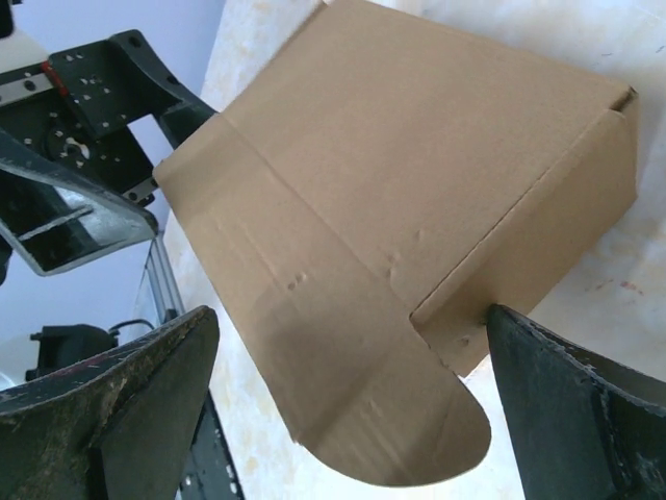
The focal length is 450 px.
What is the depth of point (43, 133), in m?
0.261
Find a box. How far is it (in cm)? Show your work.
Location: (402, 184)
Opposite edges: (272, 394), (480, 38)
Span in the image = √((480 - 272)² + (394 - 38)²) = 412 px
True span ≈ 14.2 cm
Distance = focal length × true span / span in the image = 450 × 14.2 / 412 = 15.5 cm
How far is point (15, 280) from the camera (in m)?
0.701
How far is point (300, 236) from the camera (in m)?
0.163
